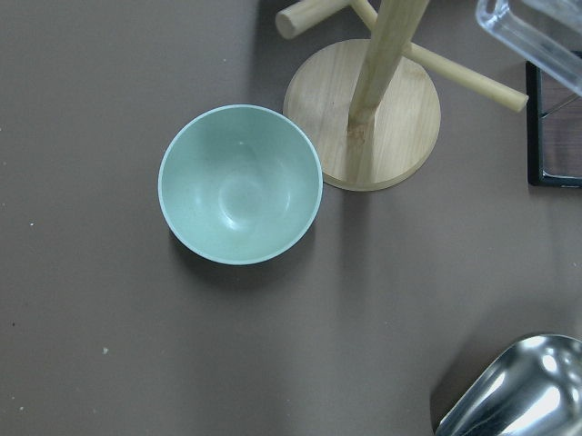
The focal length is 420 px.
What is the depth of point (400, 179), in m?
0.393
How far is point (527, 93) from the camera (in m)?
0.408
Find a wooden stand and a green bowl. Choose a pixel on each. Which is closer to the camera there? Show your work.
Wooden stand: at (365, 102), depth ≈ 34.8 cm
Green bowl: at (241, 181), depth ≈ 38.9 cm
Compare the depths: 34.8 < 38.9
Answer: wooden stand
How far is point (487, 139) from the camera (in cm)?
40.1
